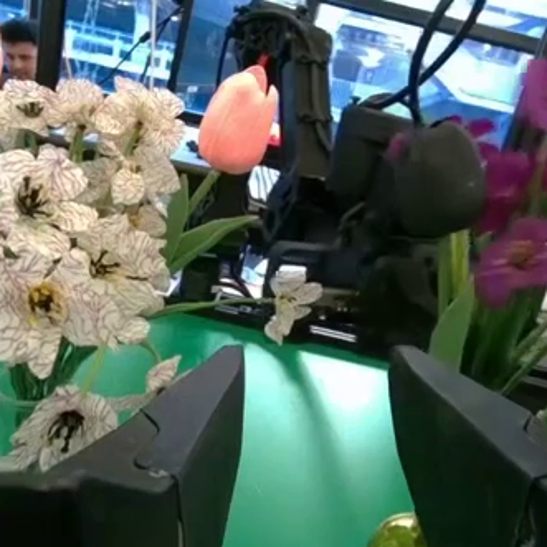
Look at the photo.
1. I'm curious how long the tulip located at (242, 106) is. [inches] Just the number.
1.9
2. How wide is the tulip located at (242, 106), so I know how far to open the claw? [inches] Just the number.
1.2
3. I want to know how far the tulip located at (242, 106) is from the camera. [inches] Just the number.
9.7
